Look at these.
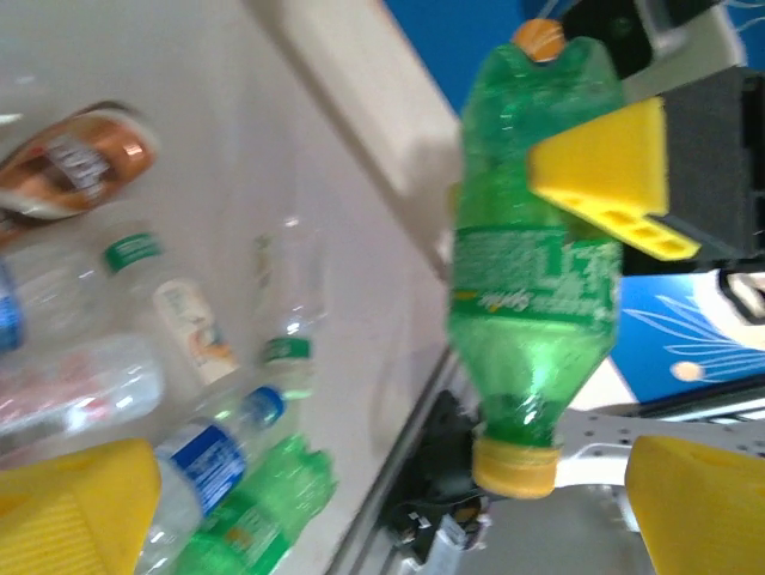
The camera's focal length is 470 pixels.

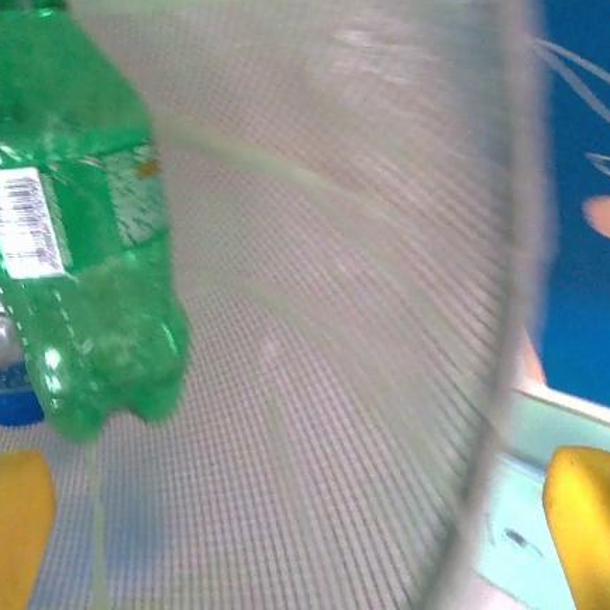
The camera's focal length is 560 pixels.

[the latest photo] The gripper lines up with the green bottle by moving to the left.
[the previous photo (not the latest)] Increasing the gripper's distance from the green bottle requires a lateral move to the left.
